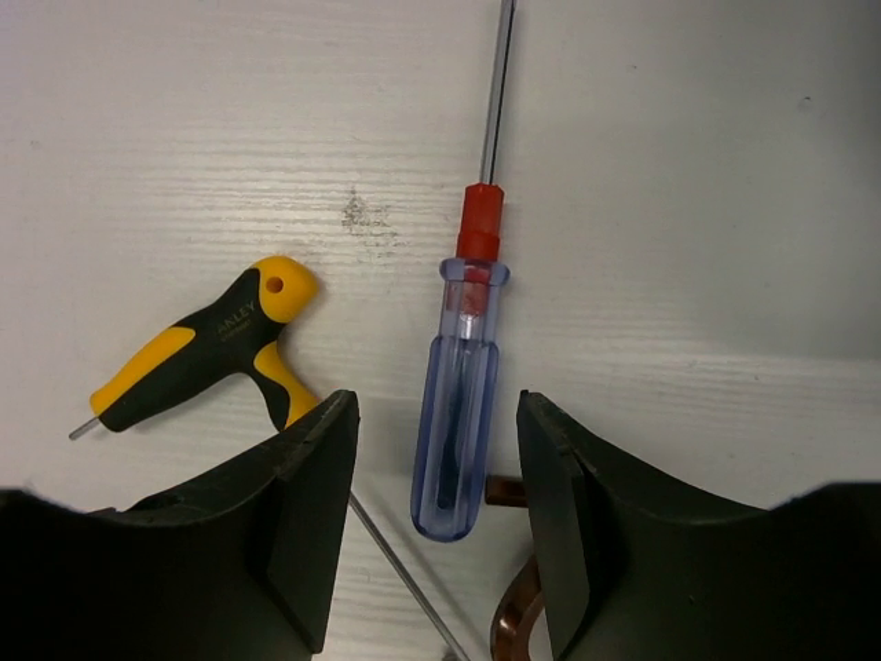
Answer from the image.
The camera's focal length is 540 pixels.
(1) A gripper sweeps horizontally across the image from the right edge to the left edge. Which does it pass first, the dark brownish hex key at (x=516, y=621) or the yellow-black T-handle at (x=208, y=351)?
Solution: The dark brownish hex key.
(2) Facing the camera, which way do I nudge the yellow-black T-handle at (x=208, y=351) so it gets nearer the dark brownish hex key at (x=516, y=621), my left or right?
Solution: Left.
(3) Suppose the gripper picks items starting from the bottom of the frame and working up. Which of the yellow-black T-handle at (x=208, y=351) or the dark brownish hex key at (x=516, y=621) does it pick second?
Solution: The yellow-black T-handle.
